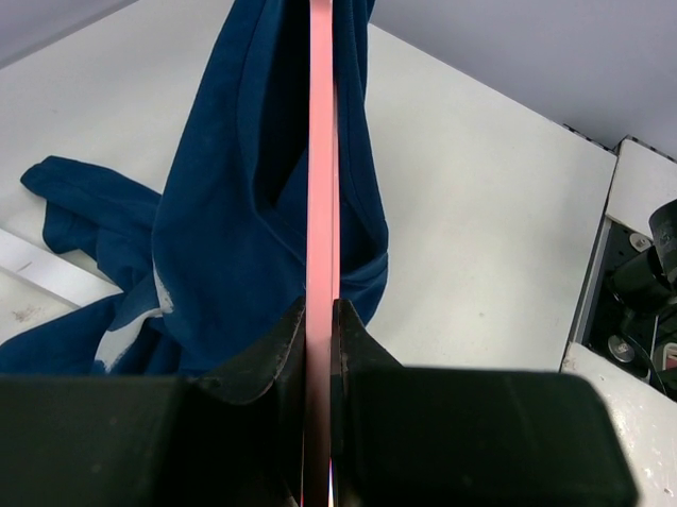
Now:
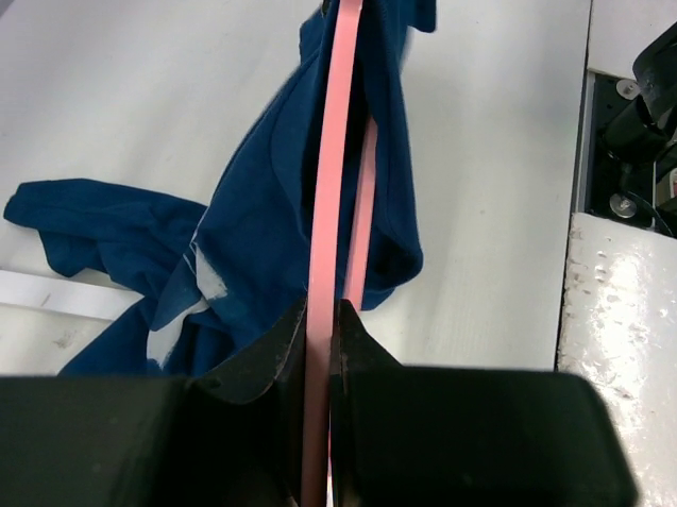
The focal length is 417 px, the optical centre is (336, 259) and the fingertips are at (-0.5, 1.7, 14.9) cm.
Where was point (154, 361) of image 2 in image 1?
[101, 364]
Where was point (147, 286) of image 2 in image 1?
[129, 282]
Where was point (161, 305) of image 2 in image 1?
[124, 304]
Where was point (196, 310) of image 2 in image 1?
[154, 315]
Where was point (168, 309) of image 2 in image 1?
[130, 310]
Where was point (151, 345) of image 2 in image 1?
[103, 346]
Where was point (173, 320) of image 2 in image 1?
[132, 322]
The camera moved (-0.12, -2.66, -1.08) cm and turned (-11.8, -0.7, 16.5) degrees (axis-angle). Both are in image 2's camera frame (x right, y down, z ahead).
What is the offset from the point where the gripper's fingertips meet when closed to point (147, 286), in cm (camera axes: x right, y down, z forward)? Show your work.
In image 1: (129, 282)
Lens distortion: small
With the camera's turn undone = (129, 282) rotated by (11.8, 0.7, -16.5) degrees = (139, 254)
Disparity in y = 254 - 286 = -32 px
Pixels from centre = 254 - 259 = -5 px
Depth = (focal length · move down - pixels from centre · move ahead) / disparity = (417 · (-2.66) - (-5) · (-1.08)) / (-32) = (-1109.22 - 5.4) / (-32) = -1114.62 / (-32) = 34.8 cm
Right of the camera = (x - centre x) · depth / focal length = (147 - 336) · 34.8 / 417 = -15.8 cm
Down from the camera = (y - centre y) · depth / focal length = (286 - 259) · 34.8 / 417 = 2.3 cm
Offset = (right, down, depth) - fingertips = (-15.8, 2.3, 34.8) - (-0.5, 1.7, 14.9) = (-15.3, 0.6, 19.9) cm
Would closing now pinch that exact spot? no
